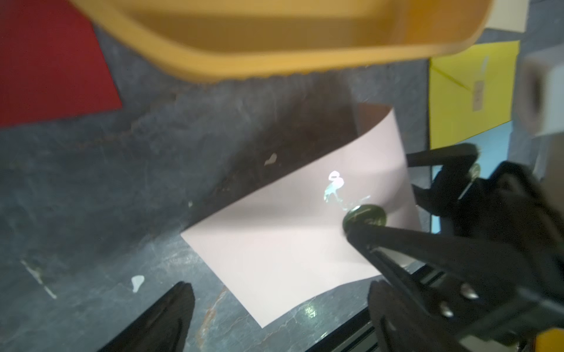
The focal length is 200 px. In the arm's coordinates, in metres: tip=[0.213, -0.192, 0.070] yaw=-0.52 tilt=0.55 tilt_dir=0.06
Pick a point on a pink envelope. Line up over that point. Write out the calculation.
Pink envelope: pixel (274, 250)
Going straight down, the gripper lands at: (250, 245)
Offset right in the image ≈ 0.016 m
Offset up in the image ≈ -0.006 m
Image right, in the arm's axes = (cos(yaw), sin(yaw)) = (cos(-0.52), sin(-0.52)) = (0.868, -0.497)
Image up, in the arm's axes = (-sin(yaw), cos(yaw)) = (0.497, 0.868)
Move = offset right × image right + offset up × image up = 0.016 × (0.868, -0.497) + (-0.006) × (0.497, 0.868) = (0.011, -0.013) m
Target = tip + move = (0.213, -0.192) + (0.011, -0.013) = (0.224, -0.205) m
Length of the move = √(0.011² + (-0.013)²) = 0.017 m
Already lined up (within 0.02 m)? 0.017 < 0.02, so yes
